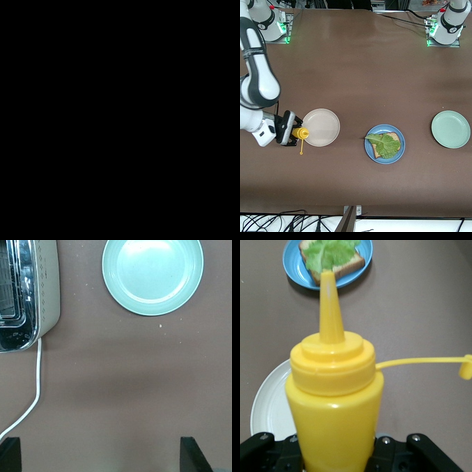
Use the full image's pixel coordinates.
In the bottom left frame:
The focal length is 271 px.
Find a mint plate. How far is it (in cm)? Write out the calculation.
Pixel: (152, 263)
Endpoints: (102, 263), (203, 263)
Apparent size = 203 − 102 = 101 px
Real size ≈ 20.0 cm
Distance = focal length × real size ÷ apparent size = 271 × 20.0 ÷ 101 = 53.7 cm
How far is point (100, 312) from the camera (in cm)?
56.9
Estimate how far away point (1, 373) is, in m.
0.598
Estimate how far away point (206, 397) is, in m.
0.620
